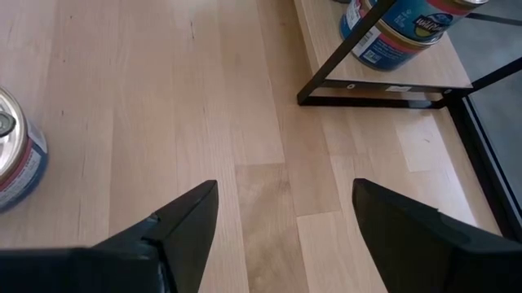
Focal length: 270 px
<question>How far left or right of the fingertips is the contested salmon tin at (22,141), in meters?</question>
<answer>left: 0.146</answer>
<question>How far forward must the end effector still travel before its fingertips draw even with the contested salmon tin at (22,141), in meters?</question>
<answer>0.045</answer>
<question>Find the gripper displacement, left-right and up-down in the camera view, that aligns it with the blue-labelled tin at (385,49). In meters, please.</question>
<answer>right: 0.099 and up: 0.054</answer>
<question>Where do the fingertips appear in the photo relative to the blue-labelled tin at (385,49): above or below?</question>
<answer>below</answer>
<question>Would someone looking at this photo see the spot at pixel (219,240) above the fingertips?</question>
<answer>no</answer>
